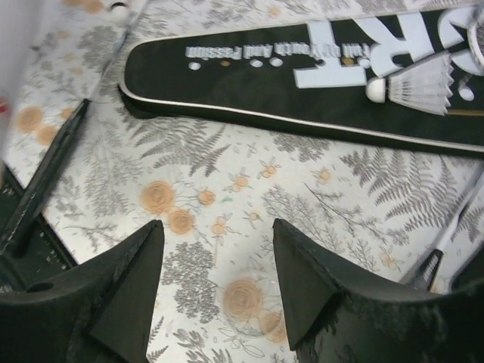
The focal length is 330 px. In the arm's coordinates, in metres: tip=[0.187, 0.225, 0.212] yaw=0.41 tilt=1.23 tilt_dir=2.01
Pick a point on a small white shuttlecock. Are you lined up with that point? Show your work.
Small white shuttlecock: at (415, 87)
Where the gripper would land if it went straight down: (240, 271)
Error right in the image ≈ 0.191 m
Error up in the image ≈ 0.178 m
Image right, in the arm's axes = (cos(yaw), sin(yaw)) = (cos(0.41), sin(0.41)) = (0.917, 0.399)
Image up, in the arm's axes = (-sin(yaw), cos(yaw)) = (-0.399, 0.917)
Move = error right × image right + error up × image up = 0.191 × (0.917, 0.399) + 0.178 × (-0.399, 0.917) = (0.104, 0.239) m
New position = tip + move = (0.187, 0.225) + (0.104, 0.239) = (0.291, 0.464) m
Length of the move = √(0.104² + 0.239²) = 0.261 m
Lined up (within 0.02 m)? 0.261 ≥ 0.02, so no
